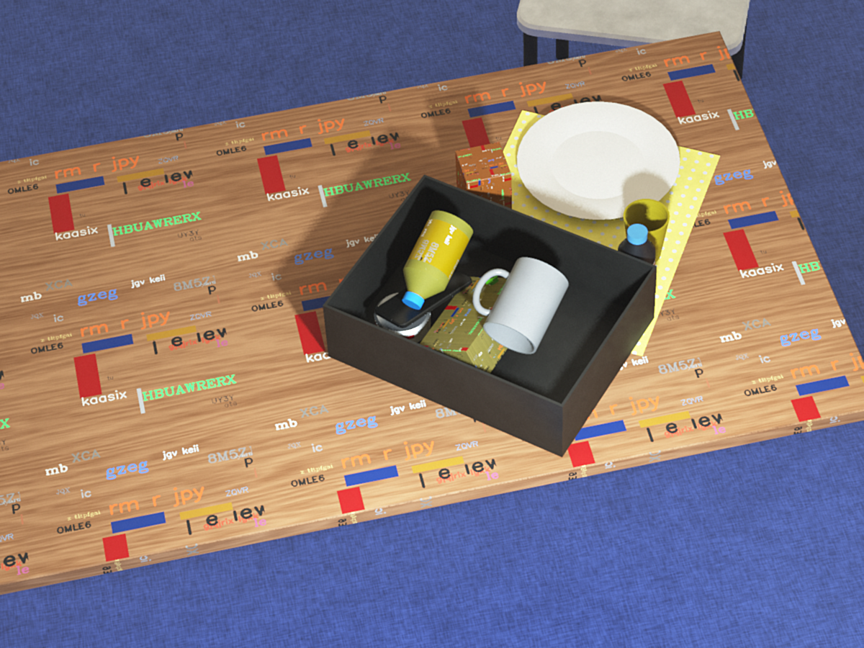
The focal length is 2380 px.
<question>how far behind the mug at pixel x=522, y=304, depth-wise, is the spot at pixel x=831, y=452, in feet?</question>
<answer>roughly 3.4ft</answer>
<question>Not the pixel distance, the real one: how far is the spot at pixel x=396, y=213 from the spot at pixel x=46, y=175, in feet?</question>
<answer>roughly 2.1ft</answer>
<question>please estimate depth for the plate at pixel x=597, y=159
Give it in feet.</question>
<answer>roughly 12.6ft</answer>
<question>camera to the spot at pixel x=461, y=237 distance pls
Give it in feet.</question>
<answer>roughly 11.7ft</answer>
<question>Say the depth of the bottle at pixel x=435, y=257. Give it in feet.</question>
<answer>roughly 11.6ft</answer>
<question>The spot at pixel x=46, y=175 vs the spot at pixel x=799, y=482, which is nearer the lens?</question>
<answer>the spot at pixel x=46, y=175</answer>
